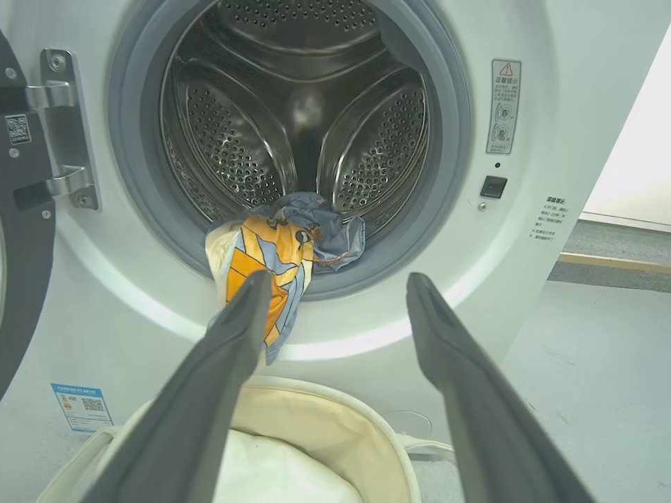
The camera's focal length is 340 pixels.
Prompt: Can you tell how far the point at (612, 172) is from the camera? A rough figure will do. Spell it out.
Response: One hundred thirty-two centimetres.

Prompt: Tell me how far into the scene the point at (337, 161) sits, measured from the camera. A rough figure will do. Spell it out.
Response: Sixty-eight centimetres.

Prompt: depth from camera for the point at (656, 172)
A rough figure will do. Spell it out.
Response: One hundred thirty-two centimetres.

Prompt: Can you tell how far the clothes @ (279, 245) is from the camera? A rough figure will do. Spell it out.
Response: Forty centimetres.

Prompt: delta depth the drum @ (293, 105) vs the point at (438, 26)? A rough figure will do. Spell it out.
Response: Thirty-four centimetres.

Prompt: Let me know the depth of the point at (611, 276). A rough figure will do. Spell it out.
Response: One hundred twenty-one centimetres.

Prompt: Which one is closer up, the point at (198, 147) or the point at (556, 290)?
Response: The point at (198, 147).

